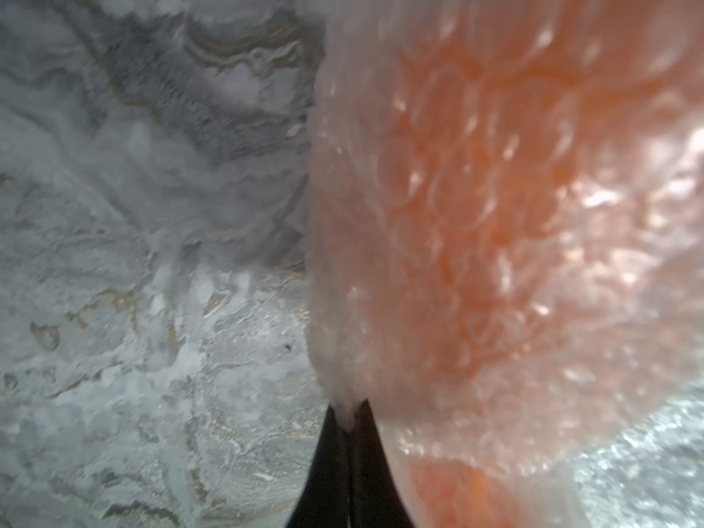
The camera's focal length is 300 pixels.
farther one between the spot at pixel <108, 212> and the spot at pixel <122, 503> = The spot at pixel <122, 503>
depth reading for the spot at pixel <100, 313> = 160 mm
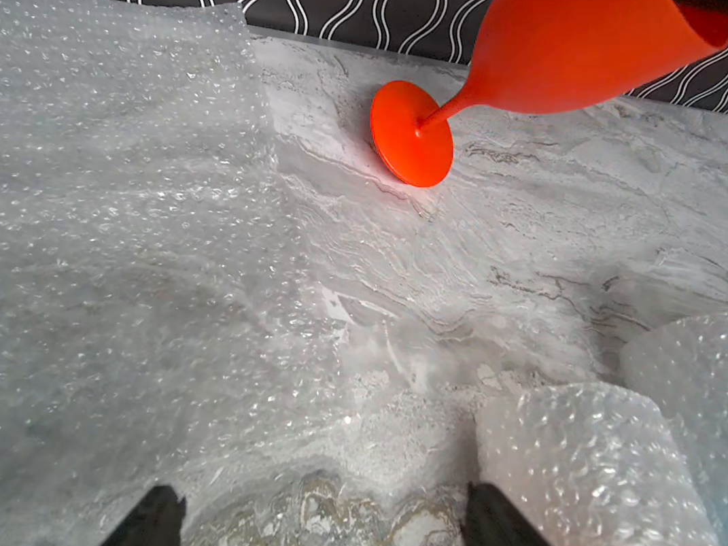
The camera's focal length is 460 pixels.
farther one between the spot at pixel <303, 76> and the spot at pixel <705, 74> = The spot at pixel <705, 74>
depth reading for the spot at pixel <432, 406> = 261 mm
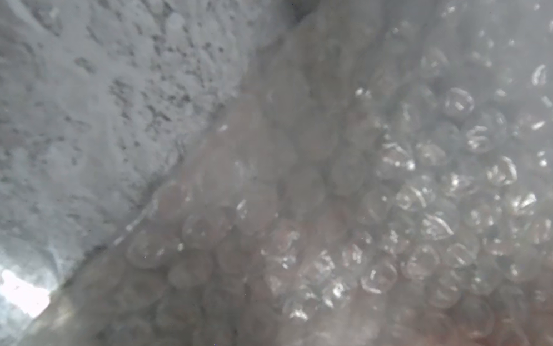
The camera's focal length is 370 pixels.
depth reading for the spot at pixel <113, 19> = 74 mm
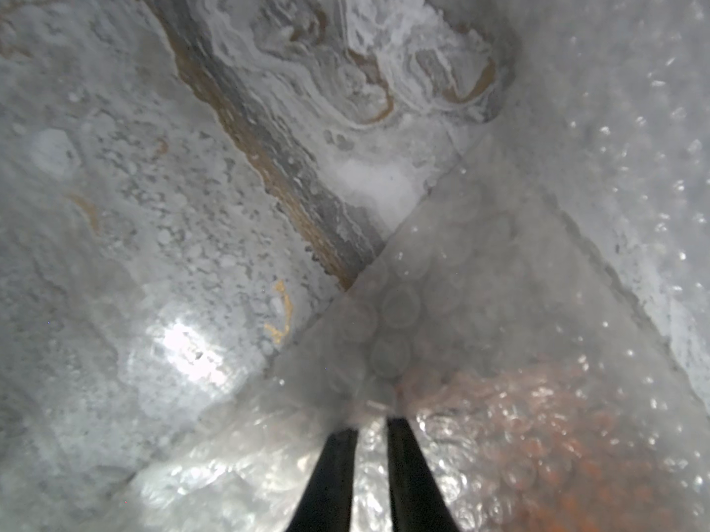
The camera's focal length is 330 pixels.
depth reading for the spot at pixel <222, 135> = 83 mm
